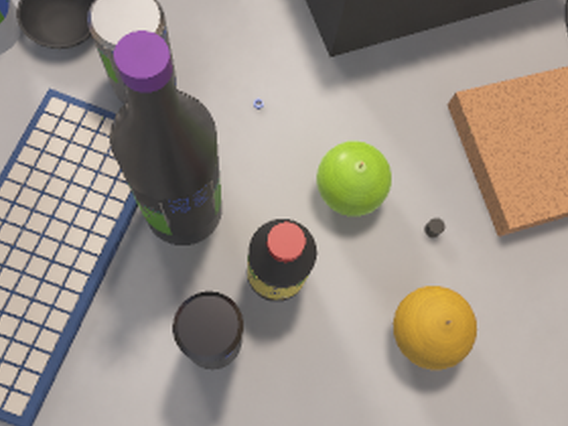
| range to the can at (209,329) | 0.484 meters |
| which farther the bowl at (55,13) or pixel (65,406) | the bowl at (55,13) |
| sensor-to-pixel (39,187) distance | 0.626 meters |
